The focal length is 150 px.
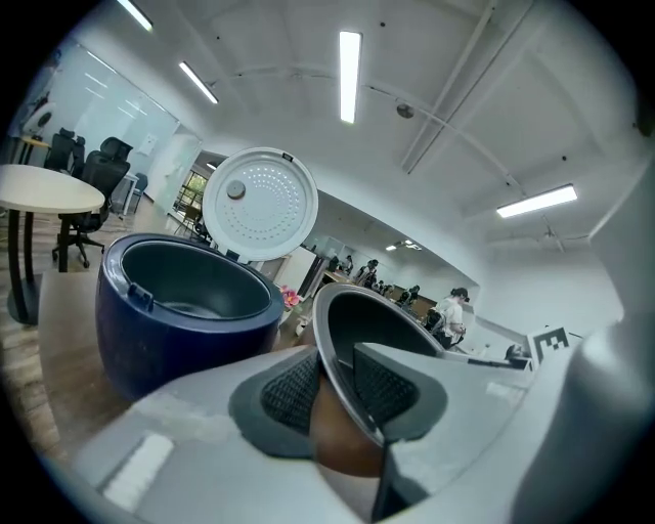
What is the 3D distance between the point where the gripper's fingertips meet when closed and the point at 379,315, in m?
0.087

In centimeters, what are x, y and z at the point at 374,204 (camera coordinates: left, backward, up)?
(-76.4, -273.7, 120.3)

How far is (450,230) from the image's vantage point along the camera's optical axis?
2.645 meters

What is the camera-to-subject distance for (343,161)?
2.701 meters

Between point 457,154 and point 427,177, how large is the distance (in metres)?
0.897

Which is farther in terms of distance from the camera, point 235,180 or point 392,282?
point 392,282

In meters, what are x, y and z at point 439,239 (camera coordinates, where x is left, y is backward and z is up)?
(-2.091, -2.673, 0.550)

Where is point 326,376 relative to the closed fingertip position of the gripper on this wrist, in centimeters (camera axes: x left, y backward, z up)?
(1.2, 2.0, -1.8)

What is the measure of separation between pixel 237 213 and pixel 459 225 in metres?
3.727

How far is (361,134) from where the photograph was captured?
248.7cm

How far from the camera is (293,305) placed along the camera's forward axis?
50.5 cm

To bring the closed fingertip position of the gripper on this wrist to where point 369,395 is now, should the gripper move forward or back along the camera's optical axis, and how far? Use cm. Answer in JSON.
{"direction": "back", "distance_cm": 3.3}

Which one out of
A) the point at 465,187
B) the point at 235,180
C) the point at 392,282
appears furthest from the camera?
the point at 392,282

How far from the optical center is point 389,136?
2.176 m

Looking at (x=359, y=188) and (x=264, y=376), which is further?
(x=359, y=188)

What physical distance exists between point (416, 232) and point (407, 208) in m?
0.501

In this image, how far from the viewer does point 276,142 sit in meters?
2.745

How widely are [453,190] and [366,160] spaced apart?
72.15 inches

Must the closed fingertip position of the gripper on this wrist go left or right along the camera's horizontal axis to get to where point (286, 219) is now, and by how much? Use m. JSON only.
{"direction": "left", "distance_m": 0.118}

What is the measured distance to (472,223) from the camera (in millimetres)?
2593

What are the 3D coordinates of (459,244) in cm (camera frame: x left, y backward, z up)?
(-257.5, -263.9, 48.8)

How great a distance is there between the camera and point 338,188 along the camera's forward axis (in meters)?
2.766

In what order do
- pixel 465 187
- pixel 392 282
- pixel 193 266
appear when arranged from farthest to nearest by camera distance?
pixel 392 282 → pixel 465 187 → pixel 193 266

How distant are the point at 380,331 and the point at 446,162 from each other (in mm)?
3131

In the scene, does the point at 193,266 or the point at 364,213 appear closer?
the point at 193,266

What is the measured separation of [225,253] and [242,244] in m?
0.041

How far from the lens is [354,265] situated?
5201mm
